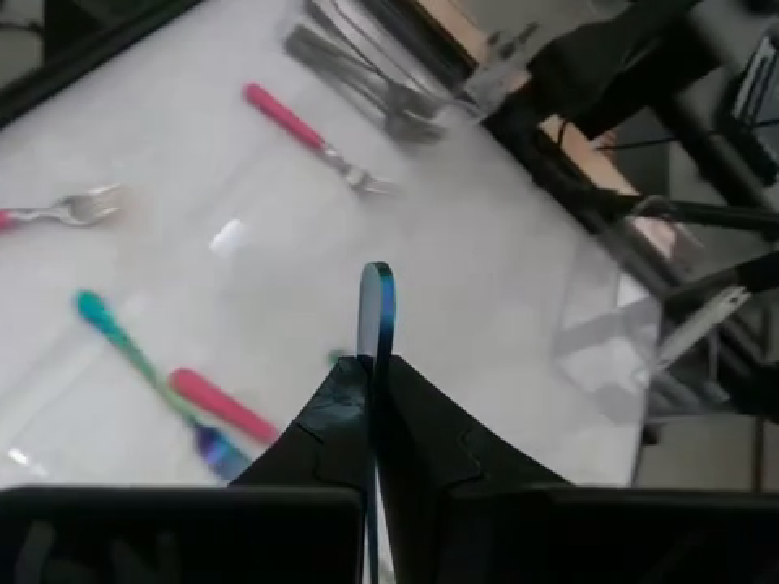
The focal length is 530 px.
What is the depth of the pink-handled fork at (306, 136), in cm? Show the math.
Physical size ≈ 18.3 cm
Opposite edges: (244, 91), (384, 194)
Size in the image = √((384 − 244)² + (194 − 91)²) = 174 px
Distance = focal length × physical size / size in the image = 530 × 18.3 / 174 = 55.7 cm
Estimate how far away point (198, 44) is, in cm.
53.4
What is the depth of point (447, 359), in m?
0.547
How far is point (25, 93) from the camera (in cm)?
42.1
